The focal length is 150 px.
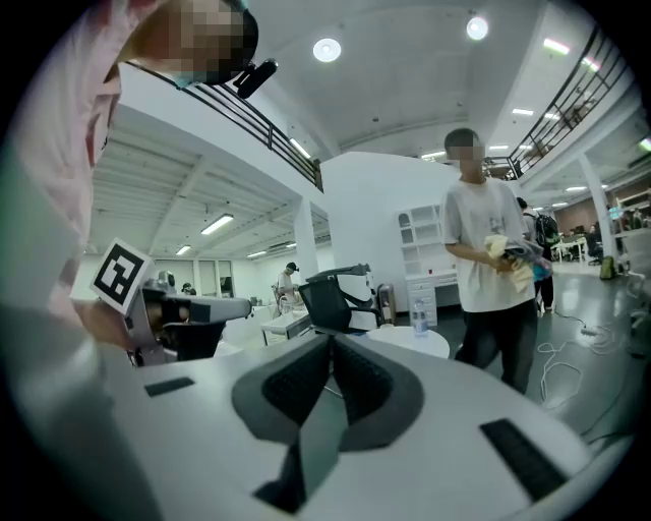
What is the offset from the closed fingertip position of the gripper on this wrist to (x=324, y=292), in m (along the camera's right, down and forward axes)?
(-0.062, 0.272, 1.361)

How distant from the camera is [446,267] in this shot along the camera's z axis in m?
2.229

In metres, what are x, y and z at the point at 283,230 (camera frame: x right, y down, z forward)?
(-1.472, -0.865, 4.469)

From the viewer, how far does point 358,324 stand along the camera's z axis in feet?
4.920

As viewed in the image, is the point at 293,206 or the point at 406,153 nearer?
the point at 293,206

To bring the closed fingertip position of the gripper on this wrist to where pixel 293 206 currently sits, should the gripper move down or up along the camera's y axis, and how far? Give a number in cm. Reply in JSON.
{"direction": "up", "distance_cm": 94.5}

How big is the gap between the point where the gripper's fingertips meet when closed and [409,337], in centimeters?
77.1

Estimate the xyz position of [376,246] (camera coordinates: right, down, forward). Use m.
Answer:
(0.825, -0.227, 2.759)

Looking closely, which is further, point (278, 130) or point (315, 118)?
point (315, 118)

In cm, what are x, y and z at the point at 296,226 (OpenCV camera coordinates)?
(-57.2, -52.7, 240.4)

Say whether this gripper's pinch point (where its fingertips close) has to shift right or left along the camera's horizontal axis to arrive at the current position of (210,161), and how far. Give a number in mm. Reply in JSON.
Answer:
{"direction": "left", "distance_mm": 1465}

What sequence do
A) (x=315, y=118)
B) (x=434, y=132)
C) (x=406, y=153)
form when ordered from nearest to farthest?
(x=315, y=118)
(x=434, y=132)
(x=406, y=153)

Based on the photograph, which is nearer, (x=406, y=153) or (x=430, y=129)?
(x=430, y=129)

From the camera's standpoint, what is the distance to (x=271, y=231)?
4.429 metres

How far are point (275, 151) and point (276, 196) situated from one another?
832mm

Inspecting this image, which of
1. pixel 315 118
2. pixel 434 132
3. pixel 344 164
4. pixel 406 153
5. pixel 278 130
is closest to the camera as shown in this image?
pixel 278 130

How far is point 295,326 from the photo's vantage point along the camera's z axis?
5.870 ft

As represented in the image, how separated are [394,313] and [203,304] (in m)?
2.550

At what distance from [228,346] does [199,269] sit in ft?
17.785

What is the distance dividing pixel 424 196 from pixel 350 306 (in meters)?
2.364

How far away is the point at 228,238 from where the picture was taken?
3.902m

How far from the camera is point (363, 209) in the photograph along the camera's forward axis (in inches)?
112.87

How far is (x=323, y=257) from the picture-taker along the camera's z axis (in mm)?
5292

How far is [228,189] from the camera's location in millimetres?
2045

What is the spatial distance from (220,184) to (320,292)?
215.9 centimetres

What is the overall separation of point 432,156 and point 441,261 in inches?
234.17

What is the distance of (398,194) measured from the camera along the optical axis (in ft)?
8.562
